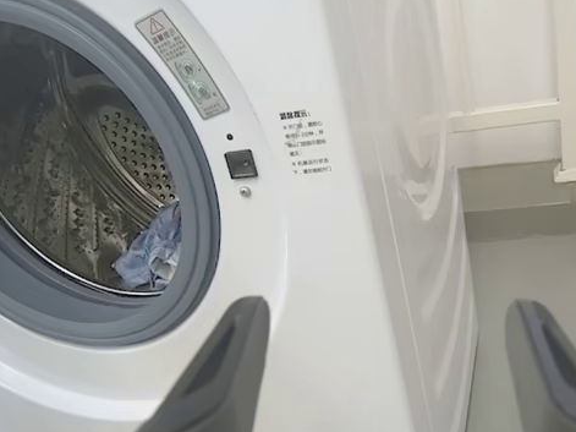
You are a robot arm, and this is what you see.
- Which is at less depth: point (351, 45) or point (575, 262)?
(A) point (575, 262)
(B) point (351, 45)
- B
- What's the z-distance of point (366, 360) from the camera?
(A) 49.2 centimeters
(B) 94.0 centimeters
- A
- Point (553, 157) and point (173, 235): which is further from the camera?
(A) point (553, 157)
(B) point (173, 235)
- A
